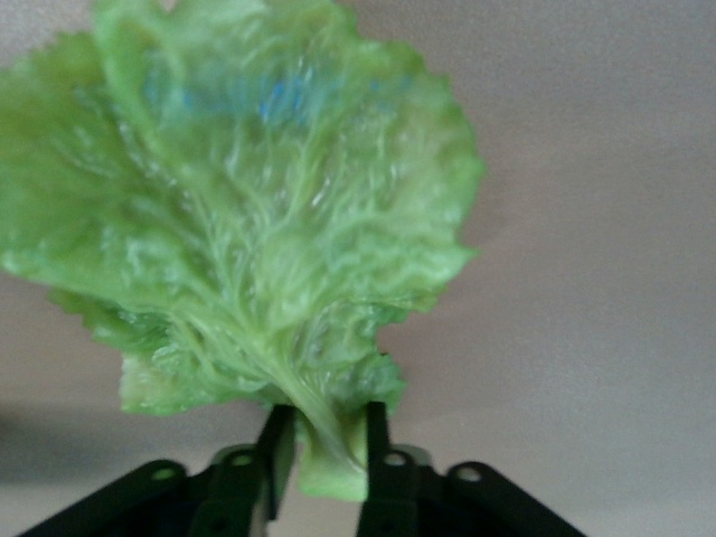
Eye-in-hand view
| depth reading for the lettuce leaf @ (247, 213) | 10.5 cm. |
| camera-to-spot at pixel (678, 135) distance | 11.7 cm. |
| the spot at pixel (228, 293) depth | 11.1 cm. |
| real distance the lettuce leaf @ (247, 213) to the spot at pixel (632, 270) | 12.2 cm. |
| nearer of the spot at pixel (547, 177) and the spot at pixel (225, 57) | The spot at pixel (225, 57). |
| the spot at pixel (632, 270) depth | 14.0 cm. |
